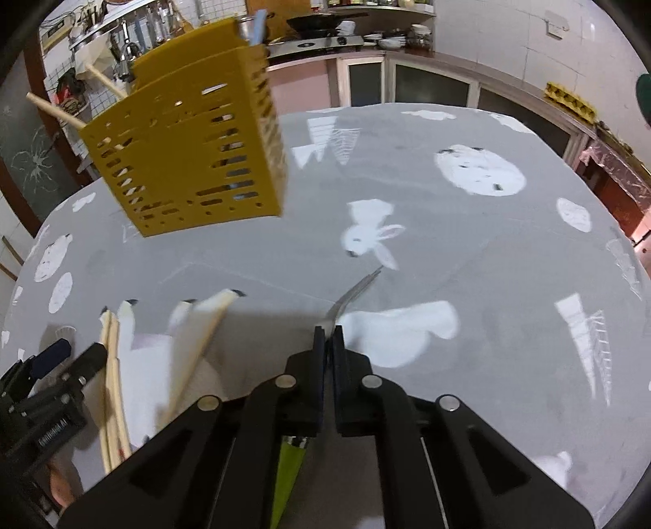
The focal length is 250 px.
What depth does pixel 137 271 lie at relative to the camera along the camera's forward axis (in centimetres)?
17.4

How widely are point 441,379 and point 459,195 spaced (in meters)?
0.153

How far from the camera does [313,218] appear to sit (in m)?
0.186

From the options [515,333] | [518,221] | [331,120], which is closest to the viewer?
[515,333]

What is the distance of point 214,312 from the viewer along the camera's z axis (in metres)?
0.146

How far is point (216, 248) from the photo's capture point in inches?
7.02

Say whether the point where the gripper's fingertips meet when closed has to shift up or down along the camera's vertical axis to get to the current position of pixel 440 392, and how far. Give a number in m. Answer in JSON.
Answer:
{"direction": "down", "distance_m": 0.028}

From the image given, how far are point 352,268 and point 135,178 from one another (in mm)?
186

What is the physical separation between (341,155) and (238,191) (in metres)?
0.115

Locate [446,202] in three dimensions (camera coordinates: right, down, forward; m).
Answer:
(0.098, -0.054, 0.185)

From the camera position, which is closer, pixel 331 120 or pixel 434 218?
pixel 434 218

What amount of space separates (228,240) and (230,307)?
60mm

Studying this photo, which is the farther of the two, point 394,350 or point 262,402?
point 394,350

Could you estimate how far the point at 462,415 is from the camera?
0.190ft

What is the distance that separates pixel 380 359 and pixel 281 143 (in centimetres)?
19.6

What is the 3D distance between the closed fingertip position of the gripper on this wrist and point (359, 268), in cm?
4.9

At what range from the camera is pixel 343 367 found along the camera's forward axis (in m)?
0.089

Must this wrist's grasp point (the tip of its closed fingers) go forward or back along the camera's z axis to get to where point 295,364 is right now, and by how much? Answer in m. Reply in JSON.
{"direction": "back", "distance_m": 0.037}

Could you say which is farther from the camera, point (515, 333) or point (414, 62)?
point (414, 62)

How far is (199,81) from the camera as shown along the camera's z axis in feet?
0.341

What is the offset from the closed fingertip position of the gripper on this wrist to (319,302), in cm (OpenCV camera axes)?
(-0.5, -1.6, 1.6)

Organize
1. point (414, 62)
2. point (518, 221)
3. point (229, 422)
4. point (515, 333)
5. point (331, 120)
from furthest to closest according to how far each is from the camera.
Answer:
1. point (414, 62)
2. point (331, 120)
3. point (518, 221)
4. point (515, 333)
5. point (229, 422)

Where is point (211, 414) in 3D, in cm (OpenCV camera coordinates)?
(-3.5, 4.5, 6.1)

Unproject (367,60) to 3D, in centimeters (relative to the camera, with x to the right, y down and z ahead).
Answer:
(21.1, -106.2, 95.4)

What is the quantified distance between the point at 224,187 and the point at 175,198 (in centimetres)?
4.7

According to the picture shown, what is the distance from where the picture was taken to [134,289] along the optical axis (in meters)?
0.164

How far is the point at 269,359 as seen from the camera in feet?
0.416
